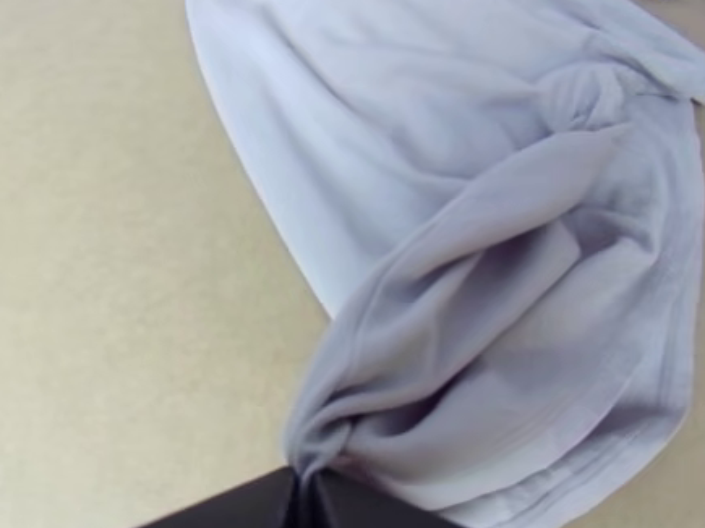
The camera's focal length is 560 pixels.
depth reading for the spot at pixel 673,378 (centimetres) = 26.1
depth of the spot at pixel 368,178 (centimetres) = 27.3
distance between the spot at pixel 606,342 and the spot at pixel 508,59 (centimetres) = 17.8
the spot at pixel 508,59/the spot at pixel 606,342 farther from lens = spot at pixel 508,59
